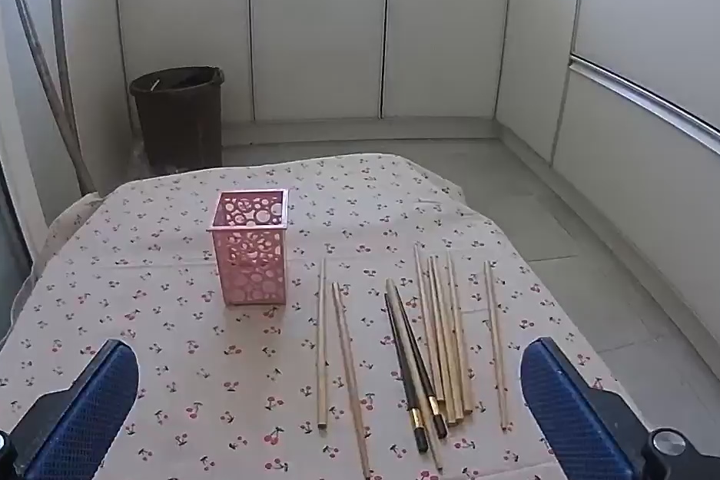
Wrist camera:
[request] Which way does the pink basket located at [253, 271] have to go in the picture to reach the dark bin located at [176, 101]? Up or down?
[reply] Up.
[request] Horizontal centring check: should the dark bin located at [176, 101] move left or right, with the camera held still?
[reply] Right.
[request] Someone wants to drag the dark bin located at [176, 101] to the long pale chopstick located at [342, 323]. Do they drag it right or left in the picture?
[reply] Right.
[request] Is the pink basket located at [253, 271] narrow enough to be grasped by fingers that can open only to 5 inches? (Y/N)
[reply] Y.
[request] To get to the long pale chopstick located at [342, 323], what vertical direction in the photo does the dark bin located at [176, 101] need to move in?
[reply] Down.
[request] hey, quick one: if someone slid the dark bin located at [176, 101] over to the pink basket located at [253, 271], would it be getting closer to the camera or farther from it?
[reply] Closer.
